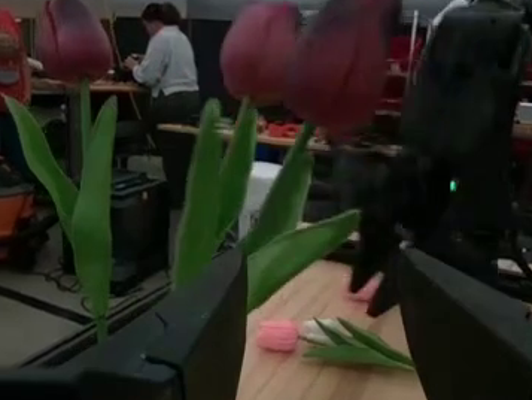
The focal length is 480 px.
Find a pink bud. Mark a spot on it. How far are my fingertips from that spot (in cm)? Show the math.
Where the fingertips would meet: pixel (330, 275), depth ≈ 11.0 cm
Pink bud: pixel (72, 45), depth ≈ 23.0 cm
Ahead = object depth - fingertip depth = 23.0 - 11.0 = 12.0 cm
Right of the fingertips ≈ -11.3 cm
Down from the fingertips ≈ -8.9 cm
Total distance = √(ahead² + right² + down²) = √(12.0² + (-11.3)² + (-8.9)²) = 18.7 cm
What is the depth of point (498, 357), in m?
0.067
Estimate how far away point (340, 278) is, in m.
0.741
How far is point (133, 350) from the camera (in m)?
0.062
